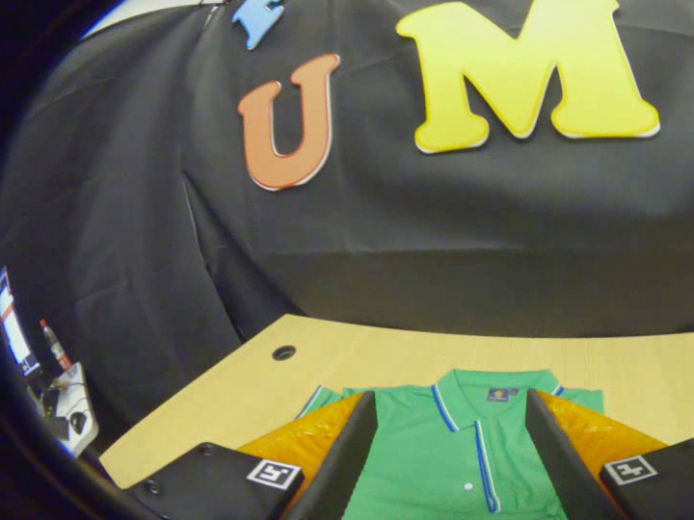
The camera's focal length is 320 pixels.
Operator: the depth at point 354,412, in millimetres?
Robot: 127
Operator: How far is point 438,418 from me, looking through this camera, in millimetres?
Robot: 320
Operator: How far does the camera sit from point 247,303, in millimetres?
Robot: 845
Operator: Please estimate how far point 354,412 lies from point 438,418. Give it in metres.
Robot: 0.259
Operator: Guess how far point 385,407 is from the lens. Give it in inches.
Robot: 14.4
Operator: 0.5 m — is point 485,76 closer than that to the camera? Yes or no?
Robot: yes
